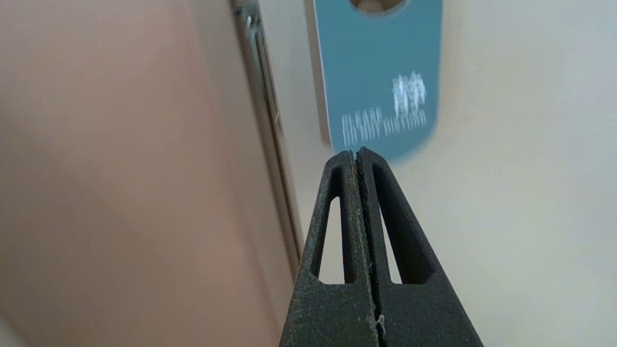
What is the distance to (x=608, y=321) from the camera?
74.2cm

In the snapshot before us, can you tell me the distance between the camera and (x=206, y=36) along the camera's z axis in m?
0.313

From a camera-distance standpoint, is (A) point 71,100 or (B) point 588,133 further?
(B) point 588,133

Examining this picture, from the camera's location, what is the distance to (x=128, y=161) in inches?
14.50

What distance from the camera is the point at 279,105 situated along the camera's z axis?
317 millimetres

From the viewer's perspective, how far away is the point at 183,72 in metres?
0.328

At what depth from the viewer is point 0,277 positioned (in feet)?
1.336

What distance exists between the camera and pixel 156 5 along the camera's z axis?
0.298 meters

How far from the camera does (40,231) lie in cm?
39.0

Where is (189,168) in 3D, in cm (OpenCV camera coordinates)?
(-11.4, -0.4, 38.1)

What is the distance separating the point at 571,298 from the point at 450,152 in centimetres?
46.0

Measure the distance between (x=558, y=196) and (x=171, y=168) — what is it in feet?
1.500

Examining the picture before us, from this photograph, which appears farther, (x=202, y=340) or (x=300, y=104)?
(x=202, y=340)

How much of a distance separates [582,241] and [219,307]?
52.2 cm

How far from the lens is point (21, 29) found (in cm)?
29.7

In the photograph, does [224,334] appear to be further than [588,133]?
Yes

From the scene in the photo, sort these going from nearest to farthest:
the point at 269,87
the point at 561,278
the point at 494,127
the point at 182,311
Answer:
the point at 269,87, the point at 494,127, the point at 182,311, the point at 561,278

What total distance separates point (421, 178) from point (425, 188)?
0.015m

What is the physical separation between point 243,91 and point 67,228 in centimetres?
22.9

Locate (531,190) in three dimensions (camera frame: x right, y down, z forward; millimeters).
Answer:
(269, 20, 464)

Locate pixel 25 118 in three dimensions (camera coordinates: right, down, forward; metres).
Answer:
(-0.235, -0.045, 0.332)

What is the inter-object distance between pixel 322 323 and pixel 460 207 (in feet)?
1.340

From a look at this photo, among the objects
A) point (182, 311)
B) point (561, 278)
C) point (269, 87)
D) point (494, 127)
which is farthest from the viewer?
point (561, 278)
